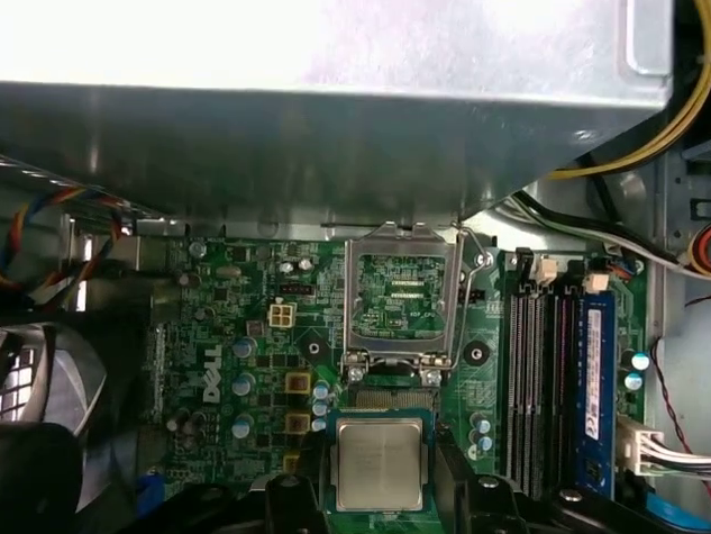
Estimate the true distance between the spot at pixel (219, 238) and the motherboard @ (219, 369). In cm, please. -> Just about 6.0 centimeters.
Work out how far the spot at pixel (322, 351) is from the camera's viewpoint. In cm, please. -> Close to 20.5 centimeters.
Camera distance of the spot at pixel (415, 403), in cm? -> About 20.2 centimeters from the camera.
what is distance of the motherboard @ (219, 369) to the camera
In cm, please. -> Around 20.4 centimeters.
Given 10 centimeters, is the spot at pixel (502, 412) nearer the camera than that? -> nope
Depth reading at the spot at pixel (534, 191), in cm? -> Around 21.8 centimeters.
